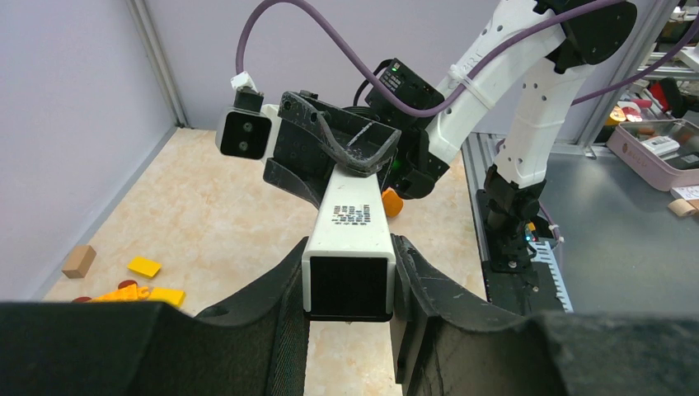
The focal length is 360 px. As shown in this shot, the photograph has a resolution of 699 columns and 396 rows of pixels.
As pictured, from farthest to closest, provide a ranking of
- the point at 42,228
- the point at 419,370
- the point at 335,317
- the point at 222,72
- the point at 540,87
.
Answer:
the point at 222,72 > the point at 42,228 > the point at 540,87 > the point at 335,317 > the point at 419,370

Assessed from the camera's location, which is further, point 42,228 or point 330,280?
point 42,228

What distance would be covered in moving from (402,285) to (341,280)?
0.063 feet

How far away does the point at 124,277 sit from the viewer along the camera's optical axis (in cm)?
58.8

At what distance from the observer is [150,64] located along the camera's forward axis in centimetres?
81.8

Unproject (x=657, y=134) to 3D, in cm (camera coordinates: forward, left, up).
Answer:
(88.6, -76.1, 15.9)

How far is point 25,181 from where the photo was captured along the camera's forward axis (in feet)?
1.79

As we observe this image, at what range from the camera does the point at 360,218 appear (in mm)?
140

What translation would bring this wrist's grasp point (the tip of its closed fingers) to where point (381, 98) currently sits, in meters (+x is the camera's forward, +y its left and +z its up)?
(0.198, -0.025, 0.116)

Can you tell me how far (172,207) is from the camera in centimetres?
70.3

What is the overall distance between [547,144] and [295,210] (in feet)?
1.48

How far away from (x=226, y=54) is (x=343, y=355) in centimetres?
69.4

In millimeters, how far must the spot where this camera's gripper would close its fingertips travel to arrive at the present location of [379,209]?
18

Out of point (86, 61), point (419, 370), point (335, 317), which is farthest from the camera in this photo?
point (86, 61)

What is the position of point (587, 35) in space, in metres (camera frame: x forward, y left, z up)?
(0.359, -0.237, 0.165)

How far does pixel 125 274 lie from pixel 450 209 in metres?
0.60

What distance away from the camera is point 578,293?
58.2cm

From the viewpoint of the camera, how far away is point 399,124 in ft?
1.17

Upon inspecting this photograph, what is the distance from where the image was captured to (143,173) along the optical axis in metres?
0.77

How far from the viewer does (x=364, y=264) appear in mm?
109

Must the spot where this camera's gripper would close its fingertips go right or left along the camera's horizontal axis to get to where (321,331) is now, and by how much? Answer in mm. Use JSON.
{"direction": "left", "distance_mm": 50}

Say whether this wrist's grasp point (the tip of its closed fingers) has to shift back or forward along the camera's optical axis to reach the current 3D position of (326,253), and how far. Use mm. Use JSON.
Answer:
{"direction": "back", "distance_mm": 40}

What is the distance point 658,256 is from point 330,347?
60.8 centimetres

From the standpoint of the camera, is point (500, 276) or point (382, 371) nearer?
point (382, 371)

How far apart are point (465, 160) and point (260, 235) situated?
1.597 ft

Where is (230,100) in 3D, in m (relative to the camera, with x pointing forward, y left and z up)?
(0.898, 0.316, 0.247)
